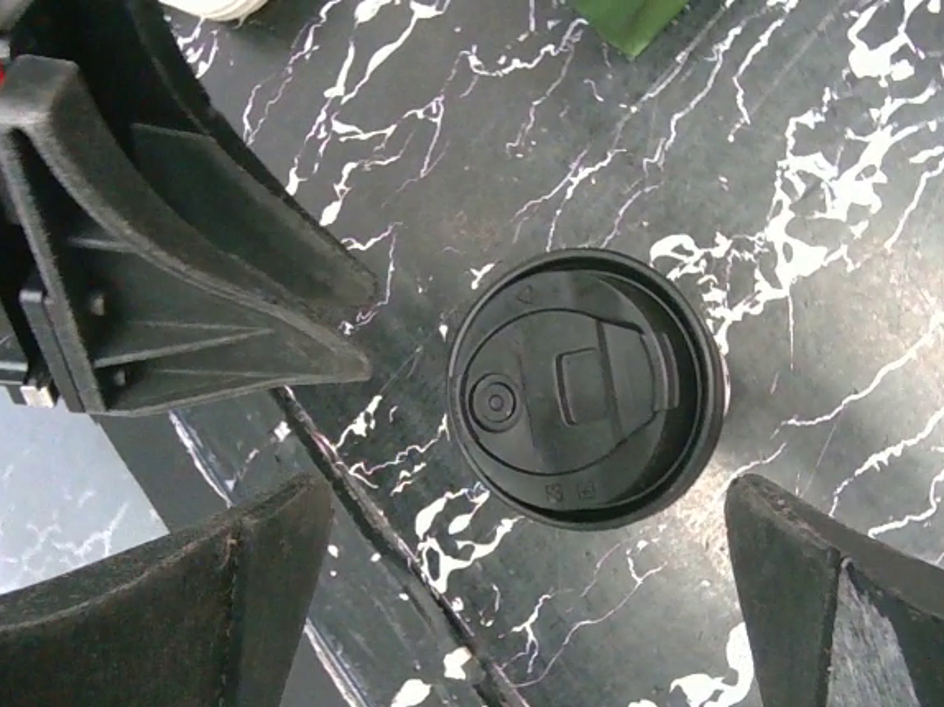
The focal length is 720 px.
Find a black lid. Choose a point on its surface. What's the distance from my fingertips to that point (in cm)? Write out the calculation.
Where the fingertips would meet: pixel (522, 486), depth ≈ 14.9 cm
Black lid: pixel (586, 370), depth ≈ 20.8 cm
Forward = object depth − fingertip depth = 20.8 − 14.9 = 5.9 cm
Right of the fingertips ≈ 1.5 cm
Down from the fingertips ≈ -2.7 cm
Straight-line distance = √(forward² + right² + down²) = √(5.9² + 1.5² + (-2.7)²) = 6.7 cm
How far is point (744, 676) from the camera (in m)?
0.32
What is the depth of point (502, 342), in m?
0.22
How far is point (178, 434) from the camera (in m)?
0.44
